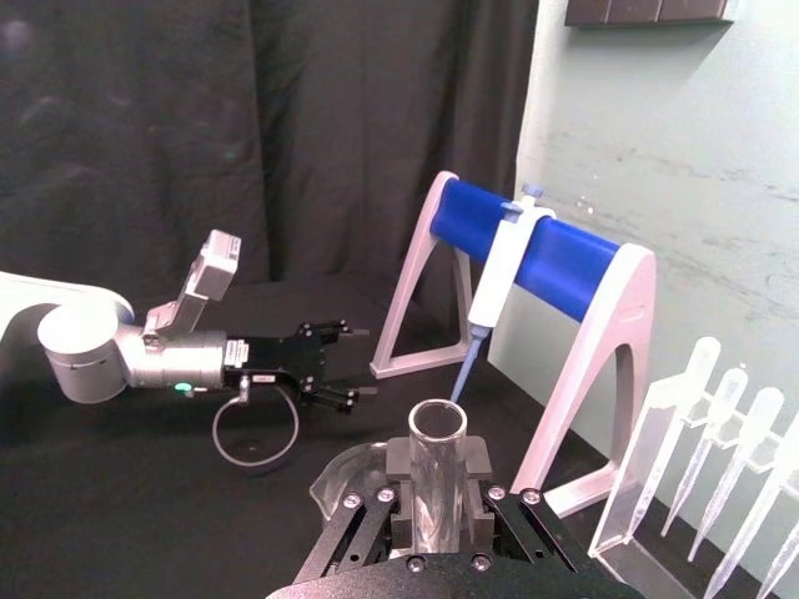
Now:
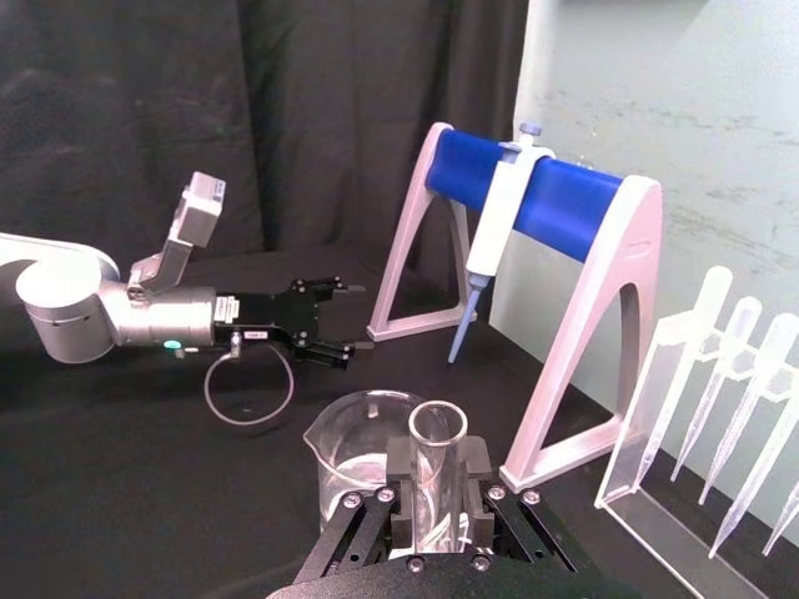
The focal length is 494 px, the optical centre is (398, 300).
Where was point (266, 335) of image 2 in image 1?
[274, 378]
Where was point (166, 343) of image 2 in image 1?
[177, 386]
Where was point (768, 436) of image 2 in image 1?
[762, 480]
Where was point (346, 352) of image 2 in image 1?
[350, 397]
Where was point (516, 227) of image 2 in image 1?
[517, 282]
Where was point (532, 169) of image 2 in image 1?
[533, 228]
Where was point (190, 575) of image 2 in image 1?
out of view
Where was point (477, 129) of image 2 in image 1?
[481, 169]
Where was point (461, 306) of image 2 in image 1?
[462, 344]
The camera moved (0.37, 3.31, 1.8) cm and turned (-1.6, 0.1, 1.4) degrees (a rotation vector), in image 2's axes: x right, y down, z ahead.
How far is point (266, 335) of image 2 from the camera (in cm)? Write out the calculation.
Match in image 1: (274, 378)
Lens distortion: small
With the camera's turn undone = (274, 378) rotated by (1.6, -0.1, -1.4) degrees = (275, 367)
Shift in y = 367 - 335 = 32 px
Pixels from centre = 367 - 300 = 67 px
Depth = (focal length * move down - pixels from centre * move ahead) / shift = (494 * 3.31 - 67 * 1.8) / 32 = (1635.14 - 120.6) / 32 = 1514.54 / 32 = 47.3 cm
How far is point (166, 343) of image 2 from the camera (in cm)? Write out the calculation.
Match in image 1: (177, 386)
Lens distortion: small
With the camera's turn undone = (177, 386) rotated by (1.6, -0.1, -1.4) degrees = (179, 377)
Shift in y = 377 - 343 = 34 px
Pixels from centre = 377 - 300 = 77 px
Depth = (focal length * move down - pixels from centre * move ahead) / shift = (494 * 3.31 - 77 * 1.8) / 34 = (1635.14 - 138.6) / 34 = 1496.54 / 34 = 44.0 cm
